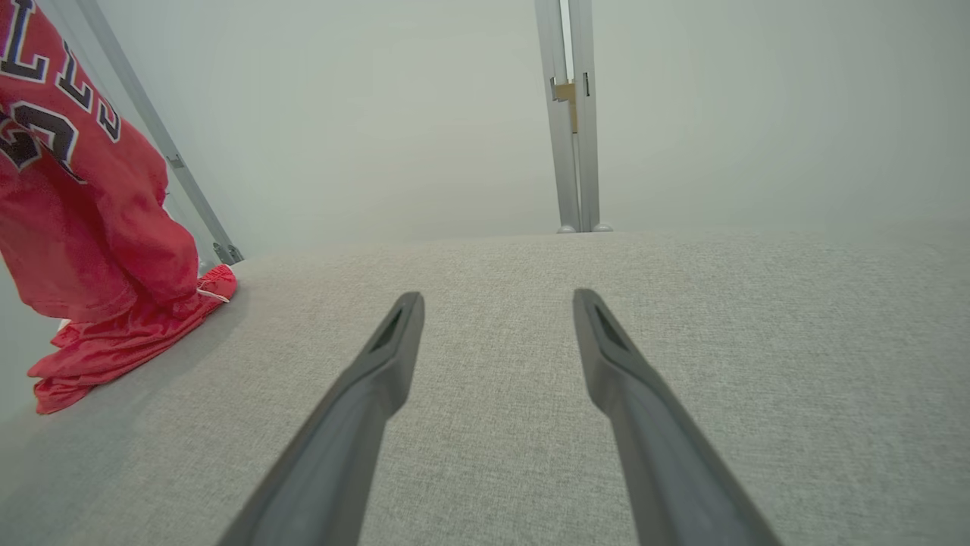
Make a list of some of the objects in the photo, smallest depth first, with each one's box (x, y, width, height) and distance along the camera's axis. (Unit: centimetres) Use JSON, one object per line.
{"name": "metal frame post", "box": [535, 0, 47, 233], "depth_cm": 56.4}
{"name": "metal frame post", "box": [569, 0, 43, 231], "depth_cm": 59.8}

